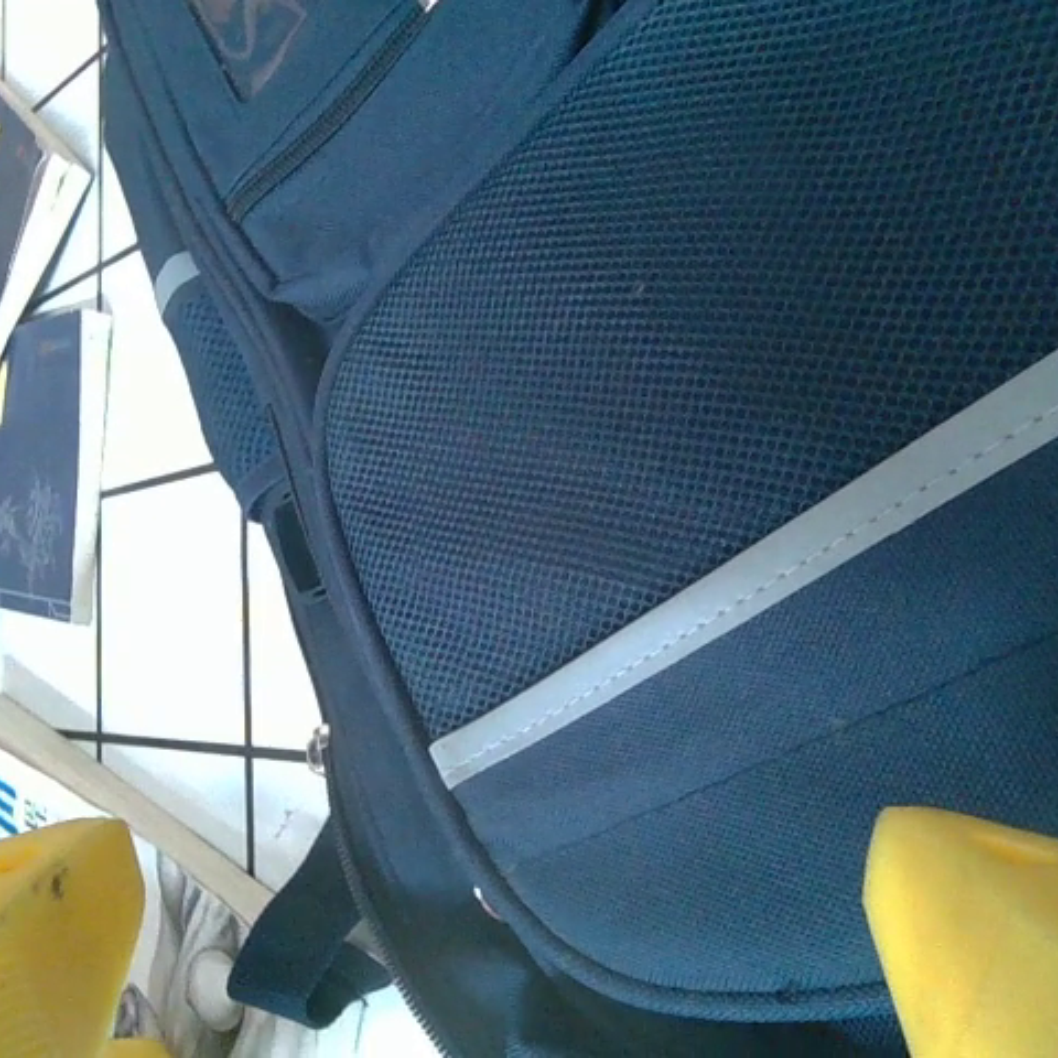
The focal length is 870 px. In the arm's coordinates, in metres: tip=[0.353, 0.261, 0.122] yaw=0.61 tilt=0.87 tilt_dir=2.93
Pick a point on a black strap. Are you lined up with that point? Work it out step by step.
Black strap: pixel (298, 970)
Spot straight below the gripper: (729, 790)
Gap right in the picture ≈ -0.132 m
Gap up in the picture ≈ -0.059 m
Picture right, in the arm's axes = (cos(yaw), sin(yaw)) = (cos(0.61), sin(0.61)) = (0.820, 0.573)
Picture up, in the arm's axes = (-sin(yaw), cos(yaw)) = (-0.573, 0.820)
Move = gap right · picture right + gap up · picture up = -0.132 · (0.820, 0.573) + (-0.059) · (-0.573, 0.820) = (-0.074, -0.124) m
New position = tip + move = (0.353, 0.261) + (-0.074, -0.124) = (0.279, 0.137) m
Distance to move = √((-0.074)² + (-0.124)²) = 0.144 m
Lined up (within 0.02 m)? 0.144 ≥ 0.02, so no
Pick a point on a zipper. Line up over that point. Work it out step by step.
Zipper: pixel (254, 186)
Spot straight below the gripper: (729, 790)
Gap right in the picture ≈ -0.119 m
Gap up in the picture ≈ 0.144 m
Picture right, in the arm's axes = (cos(yaw), sin(yaw)) = (cos(0.61), sin(0.61)) = (0.820, 0.573)
Picture up, in the arm's axes = (-sin(yaw), cos(yaw)) = (-0.573, 0.820)
Move = gap right · picture right + gap up · picture up = -0.119 · (0.820, 0.573) + 0.144 · (-0.573, 0.820) = (-0.180, 0.050) m
New position = tip + move = (0.353, 0.261) + (-0.180, 0.050) = (0.173, 0.311) m
Distance to move = √((-0.180)² + 0.050²) = 0.187 m
Already lined up (within 0.02 m)? 0.187 ≥ 0.02, so no
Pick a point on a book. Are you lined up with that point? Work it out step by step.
Book: pixel (1, 188)
Spot straight below the gripper: (729, 790)
Gap right in the picture ≈ -0.360 m
Gap up in the picture ≈ 0.246 m
Picture right, in the arm's axes = (cos(yaw), sin(yaw)) = (cos(0.61), sin(0.61)) = (0.820, 0.573)
Picture up, in the arm's axes = (-sin(yaw), cos(yaw)) = (-0.573, 0.820)
Move = gap right · picture right + gap up · picture up = -0.360 · (0.820, 0.573) + 0.246 · (-0.573, 0.820) = (-0.436, -0.005) m
New position = tip + move = (0.353, 0.261) + (-0.436, -0.005) = (-0.083, 0.256) m
Distance to move = √((-0.436)² + (-0.005)²) = 0.436 m
Lined up (within 0.02 m)? 0.436 ≥ 0.02, so no
